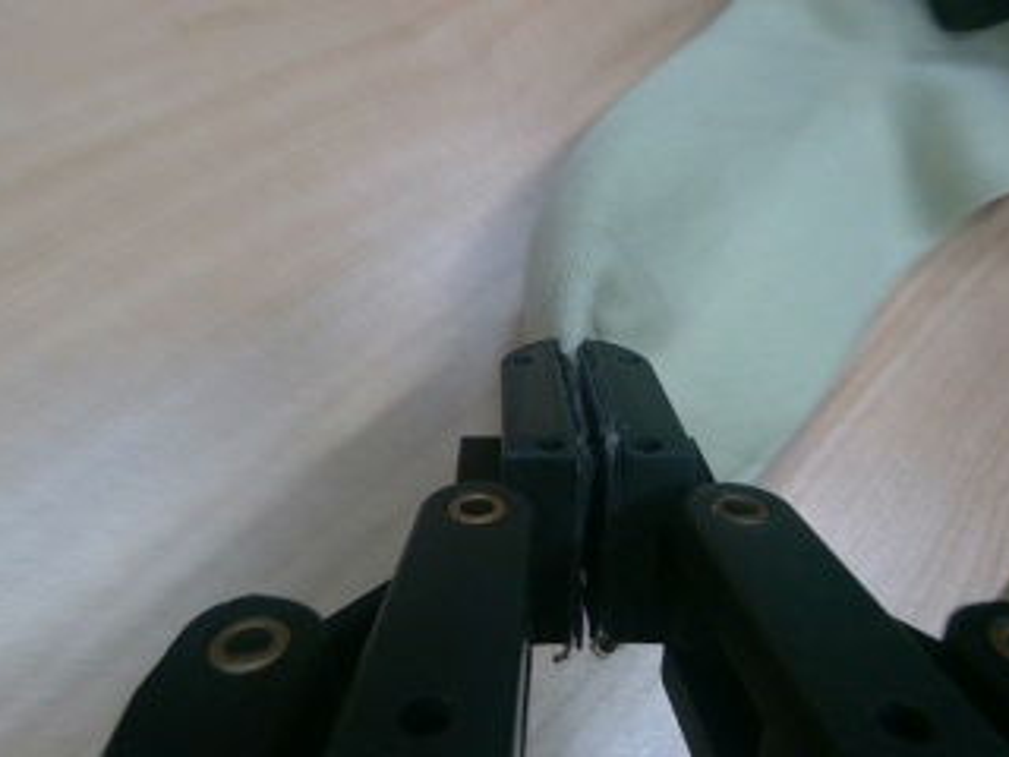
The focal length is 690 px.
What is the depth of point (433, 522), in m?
0.072
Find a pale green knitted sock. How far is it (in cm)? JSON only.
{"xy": [802, 149], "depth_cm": 16.9}
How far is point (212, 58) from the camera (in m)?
0.162
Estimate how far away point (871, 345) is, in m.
0.160
